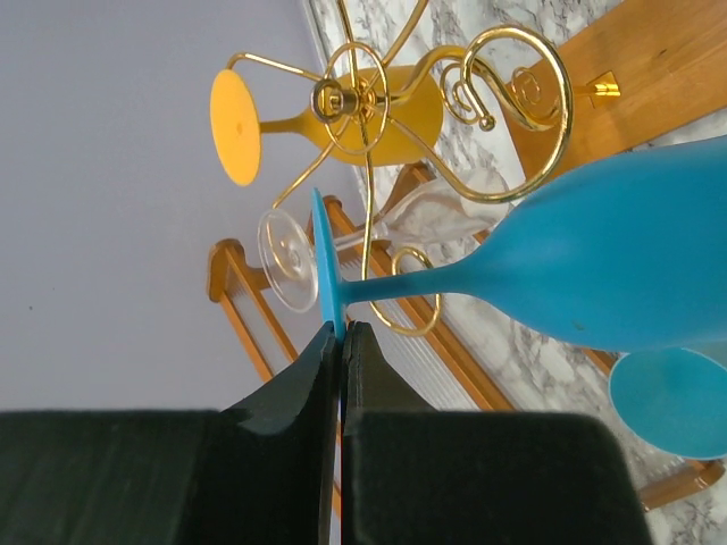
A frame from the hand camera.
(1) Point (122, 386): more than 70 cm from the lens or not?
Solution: No
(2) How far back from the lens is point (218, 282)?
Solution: About 57 cm
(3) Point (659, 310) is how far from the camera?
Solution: About 14 cm
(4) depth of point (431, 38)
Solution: About 58 cm
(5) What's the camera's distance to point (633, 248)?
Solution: About 14 cm
